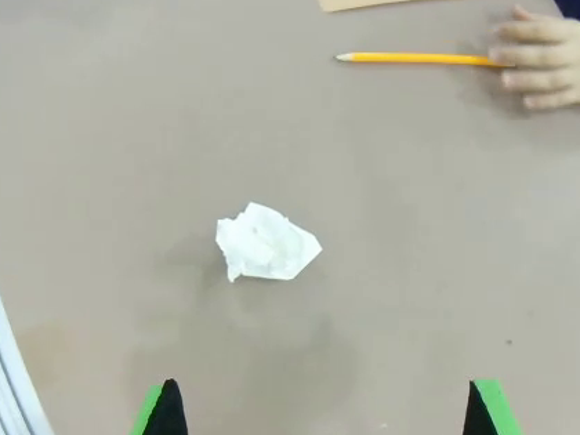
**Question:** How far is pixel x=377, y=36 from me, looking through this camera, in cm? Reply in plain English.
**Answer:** Close to 41.9 centimetres.

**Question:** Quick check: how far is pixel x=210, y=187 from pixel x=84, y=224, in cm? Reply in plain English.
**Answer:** Close to 9.9 centimetres.

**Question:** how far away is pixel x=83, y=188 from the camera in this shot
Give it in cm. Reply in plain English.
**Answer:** Approximately 36.0 centimetres.

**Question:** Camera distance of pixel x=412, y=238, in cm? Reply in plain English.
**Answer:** Approximately 38.7 centimetres.

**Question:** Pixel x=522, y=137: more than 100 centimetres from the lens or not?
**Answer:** No.

